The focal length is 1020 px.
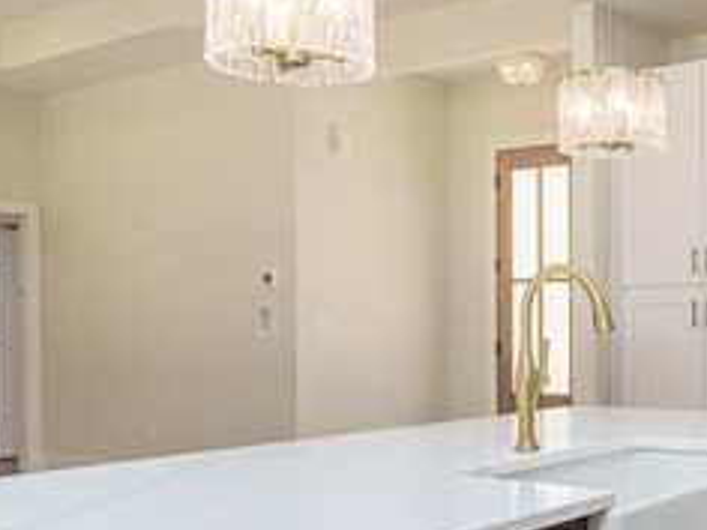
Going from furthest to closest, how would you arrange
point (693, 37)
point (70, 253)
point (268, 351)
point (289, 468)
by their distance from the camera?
point (70, 253) > point (268, 351) > point (693, 37) > point (289, 468)

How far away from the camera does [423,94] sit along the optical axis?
7409mm

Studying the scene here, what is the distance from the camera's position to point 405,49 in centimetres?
625

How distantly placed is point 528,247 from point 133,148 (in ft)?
9.63

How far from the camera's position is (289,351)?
6.68 meters

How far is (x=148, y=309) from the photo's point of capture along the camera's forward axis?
7734 millimetres

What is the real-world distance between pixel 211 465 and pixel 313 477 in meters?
0.30

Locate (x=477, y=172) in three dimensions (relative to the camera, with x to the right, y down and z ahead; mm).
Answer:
(901, -664, 7364)

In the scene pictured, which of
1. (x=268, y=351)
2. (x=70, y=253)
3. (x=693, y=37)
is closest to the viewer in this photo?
(x=693, y=37)

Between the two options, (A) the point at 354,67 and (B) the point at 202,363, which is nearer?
(A) the point at 354,67

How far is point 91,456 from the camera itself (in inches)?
320

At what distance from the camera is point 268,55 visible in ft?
7.28

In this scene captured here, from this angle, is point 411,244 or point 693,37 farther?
point 411,244

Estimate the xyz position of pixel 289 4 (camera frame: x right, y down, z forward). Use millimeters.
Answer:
(-113, -510, 2126)

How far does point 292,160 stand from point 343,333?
1.16 m

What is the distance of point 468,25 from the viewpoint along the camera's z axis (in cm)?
590

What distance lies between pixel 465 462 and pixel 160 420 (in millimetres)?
5599

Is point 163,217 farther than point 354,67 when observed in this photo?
Yes

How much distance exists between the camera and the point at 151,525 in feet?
5.22

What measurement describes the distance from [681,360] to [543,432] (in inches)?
76.2

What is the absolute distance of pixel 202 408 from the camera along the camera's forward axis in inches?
285

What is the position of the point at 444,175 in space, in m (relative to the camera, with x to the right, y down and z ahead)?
(0.68, -0.65, 7.55)

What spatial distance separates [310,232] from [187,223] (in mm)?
1084
